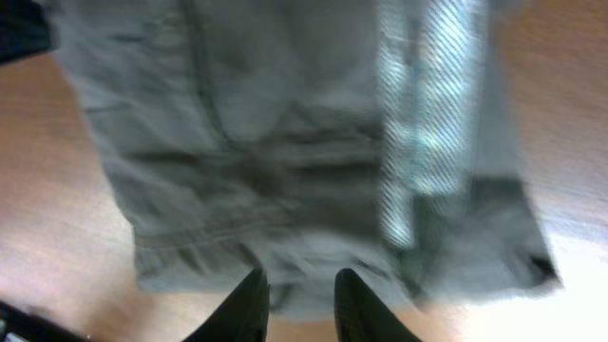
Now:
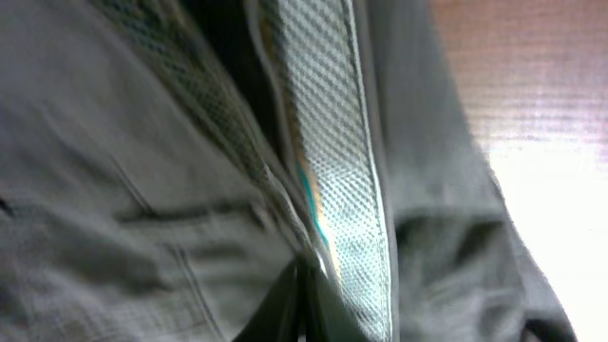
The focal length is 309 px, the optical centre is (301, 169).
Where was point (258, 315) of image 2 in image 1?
on the gripper
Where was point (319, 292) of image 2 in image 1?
on the gripper
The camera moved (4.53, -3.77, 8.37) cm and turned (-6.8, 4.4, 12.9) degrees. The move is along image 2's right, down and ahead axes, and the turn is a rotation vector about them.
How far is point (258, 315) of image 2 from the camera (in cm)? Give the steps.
Same point in image 1: it moves with the camera, so can't triangulate
Depth by eye: about 6.3 cm
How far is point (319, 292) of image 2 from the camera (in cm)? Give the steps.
Same point in image 1: it moves with the camera, so can't triangulate
Depth by eye: about 7.4 cm
